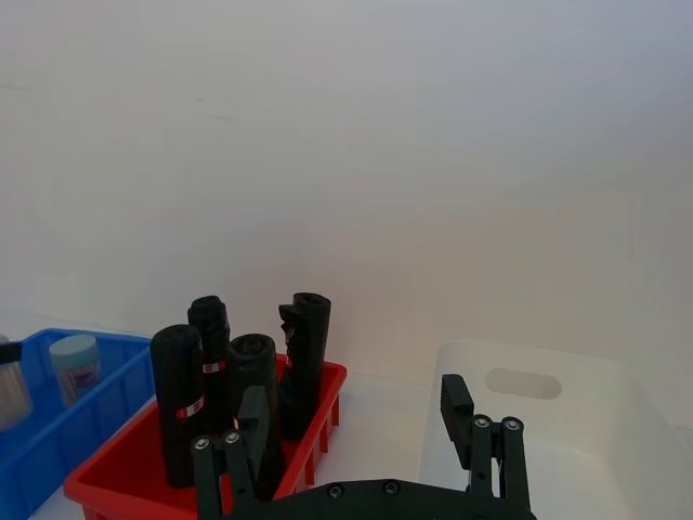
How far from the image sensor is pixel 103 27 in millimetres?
563

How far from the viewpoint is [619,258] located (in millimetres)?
475

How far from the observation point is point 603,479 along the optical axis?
16.57 inches

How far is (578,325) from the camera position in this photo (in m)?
0.511

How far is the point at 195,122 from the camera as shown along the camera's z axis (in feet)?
1.871

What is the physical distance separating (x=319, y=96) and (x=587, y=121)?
11.73 inches

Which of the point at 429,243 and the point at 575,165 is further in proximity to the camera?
the point at 429,243

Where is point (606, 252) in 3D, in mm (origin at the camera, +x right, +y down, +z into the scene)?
(295, -9, 477)

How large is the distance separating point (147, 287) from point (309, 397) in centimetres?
36.5

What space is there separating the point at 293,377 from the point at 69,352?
274 mm

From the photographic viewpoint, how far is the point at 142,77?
0.570 m

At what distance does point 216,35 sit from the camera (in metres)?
0.526

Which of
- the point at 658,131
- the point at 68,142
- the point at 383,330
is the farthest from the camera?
the point at 68,142

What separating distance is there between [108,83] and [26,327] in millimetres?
450

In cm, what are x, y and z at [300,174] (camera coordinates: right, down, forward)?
(-5.8, -11.1, 55.2)

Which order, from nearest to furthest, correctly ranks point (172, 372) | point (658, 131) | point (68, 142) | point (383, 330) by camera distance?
1. point (172, 372)
2. point (658, 131)
3. point (383, 330)
4. point (68, 142)

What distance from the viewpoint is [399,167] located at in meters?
0.514

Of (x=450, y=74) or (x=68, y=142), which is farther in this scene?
(x=68, y=142)

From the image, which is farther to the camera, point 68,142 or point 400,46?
point 68,142

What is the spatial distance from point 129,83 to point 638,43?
60.5cm

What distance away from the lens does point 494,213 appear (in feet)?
1.636

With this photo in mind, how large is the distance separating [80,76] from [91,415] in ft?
1.509

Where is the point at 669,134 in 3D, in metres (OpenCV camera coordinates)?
(0.328, -0.127, 0.426)
